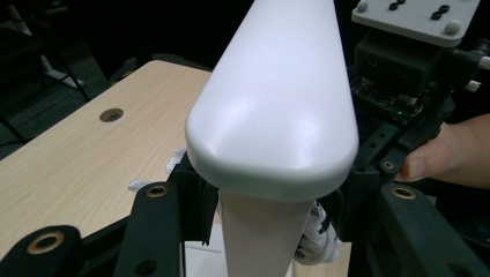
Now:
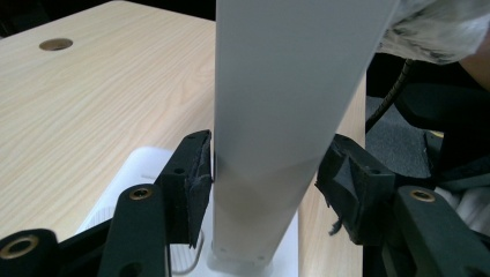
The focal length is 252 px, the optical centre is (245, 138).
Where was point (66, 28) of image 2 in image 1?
[116, 96]
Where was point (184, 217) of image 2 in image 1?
on the gripper
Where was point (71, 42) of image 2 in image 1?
[121, 111]
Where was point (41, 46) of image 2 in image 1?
[100, 118]
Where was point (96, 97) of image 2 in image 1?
[145, 168]
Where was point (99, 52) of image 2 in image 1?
[144, 121]
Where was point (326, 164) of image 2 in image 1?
on the gripper
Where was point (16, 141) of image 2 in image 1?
[95, 211]
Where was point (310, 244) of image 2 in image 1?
out of view
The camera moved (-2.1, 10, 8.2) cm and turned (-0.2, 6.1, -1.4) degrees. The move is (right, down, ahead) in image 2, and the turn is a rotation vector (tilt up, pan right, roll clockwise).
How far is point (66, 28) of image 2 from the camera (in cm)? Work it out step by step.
Same point in image 1: (116, 96)
Lens distortion: small
Corrected for the turn = (116, 96) rotated by (0.2, -6.1, 1.4) degrees = (81, 89)
Shift in y = 89 - 28 = 61 px
Pixels from centre = 89 - 138 = -49 px
Depth = (focal length * move down - pixels from centre * move ahead) / shift = (252 * 10 - (-49) * 8.2) / 61 = (2520 - (-401.8)) / 61 = 2921.8 / 61 = 47.9 cm
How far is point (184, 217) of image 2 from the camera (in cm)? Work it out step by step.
Same point in image 1: it moves with the camera, so can't triangulate
Depth by eye: about 7.7 cm
